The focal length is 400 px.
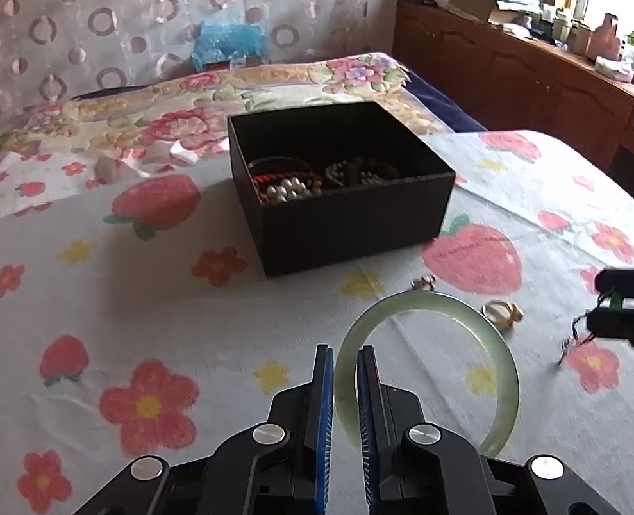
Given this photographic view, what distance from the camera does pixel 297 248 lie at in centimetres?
23.3

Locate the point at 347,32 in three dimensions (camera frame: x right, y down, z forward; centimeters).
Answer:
(14.8, -125.1, 193.1)

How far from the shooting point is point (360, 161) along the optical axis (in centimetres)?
31.9

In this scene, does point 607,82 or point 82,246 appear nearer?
point 82,246

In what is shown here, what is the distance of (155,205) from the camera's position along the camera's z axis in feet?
0.971

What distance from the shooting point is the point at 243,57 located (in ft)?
5.621

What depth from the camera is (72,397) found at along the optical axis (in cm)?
17.4

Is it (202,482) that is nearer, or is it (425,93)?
(202,482)

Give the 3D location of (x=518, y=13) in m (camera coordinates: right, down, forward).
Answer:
(0.887, -1.114, 1.361)

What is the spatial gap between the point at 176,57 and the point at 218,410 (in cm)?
203.9

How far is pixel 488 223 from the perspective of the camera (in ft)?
0.955

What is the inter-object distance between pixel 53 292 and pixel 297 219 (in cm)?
17.7

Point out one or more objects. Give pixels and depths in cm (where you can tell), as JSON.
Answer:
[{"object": "box", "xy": [346, 214], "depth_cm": 22.8}, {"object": "bangle", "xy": [500, 369]}]

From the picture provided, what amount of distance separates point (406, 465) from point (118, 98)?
1.395m

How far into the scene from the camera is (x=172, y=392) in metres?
0.183

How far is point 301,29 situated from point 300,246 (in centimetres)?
202.0

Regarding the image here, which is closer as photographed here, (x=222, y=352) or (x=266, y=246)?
(x=222, y=352)

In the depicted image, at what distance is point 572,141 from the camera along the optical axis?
120.3 centimetres
